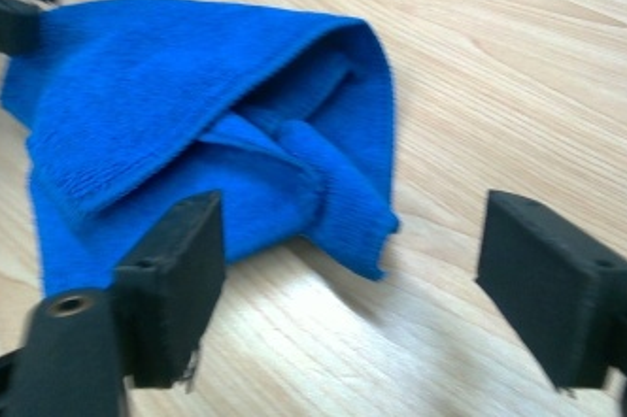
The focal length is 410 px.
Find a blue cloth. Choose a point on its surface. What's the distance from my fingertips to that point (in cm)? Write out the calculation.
Where the fingertips would meet: pixel (350, 214), depth ≈ 11.2 cm
Blue cloth: pixel (178, 97), depth ≈ 15.5 cm
Forward = object depth - fingertip depth = 15.5 - 11.2 = 4.3 cm
Right of the fingertips ≈ -6.2 cm
Down from the fingertips ≈ -4.2 cm
Straight-line distance = √(forward² + right² + down²) = √(4.3² + (-6.2)² + (-4.2)²) = 8.6 cm
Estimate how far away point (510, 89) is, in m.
0.189
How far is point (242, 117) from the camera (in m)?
0.156
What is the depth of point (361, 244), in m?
0.132
